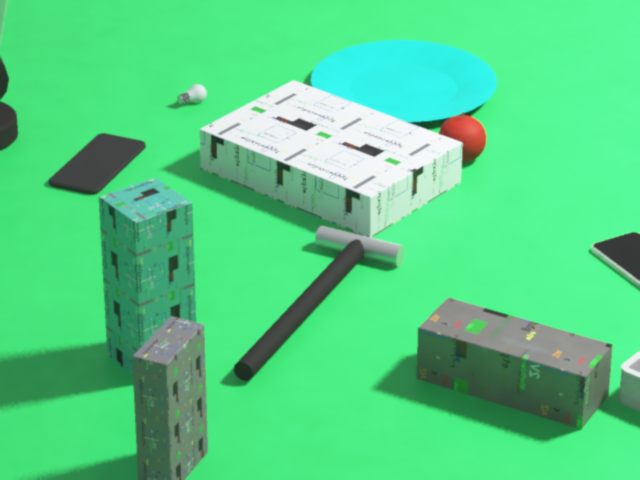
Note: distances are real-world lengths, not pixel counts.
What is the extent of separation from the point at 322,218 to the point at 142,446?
0.60 meters

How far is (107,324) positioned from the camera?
8.345 feet

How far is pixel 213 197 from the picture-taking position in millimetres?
2891

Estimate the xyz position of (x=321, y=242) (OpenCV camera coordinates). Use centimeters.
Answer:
(0.2, 0.3, 276.4)

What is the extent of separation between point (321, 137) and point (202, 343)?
638 mm

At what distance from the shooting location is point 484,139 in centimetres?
295.3

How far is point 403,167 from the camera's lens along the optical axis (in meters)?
2.84

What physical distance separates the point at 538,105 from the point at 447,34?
260 mm

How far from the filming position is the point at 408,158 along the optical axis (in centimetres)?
285.7

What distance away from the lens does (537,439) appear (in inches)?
95.50

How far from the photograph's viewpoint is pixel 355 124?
115.69 inches

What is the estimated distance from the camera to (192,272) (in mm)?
2497

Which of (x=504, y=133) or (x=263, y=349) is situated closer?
(x=263, y=349)

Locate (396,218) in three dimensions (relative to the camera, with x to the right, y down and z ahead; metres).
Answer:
(0.096, -0.027, 2.831)

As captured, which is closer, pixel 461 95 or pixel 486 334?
pixel 486 334

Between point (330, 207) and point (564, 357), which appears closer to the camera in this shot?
point (564, 357)

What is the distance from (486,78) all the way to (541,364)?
816 mm
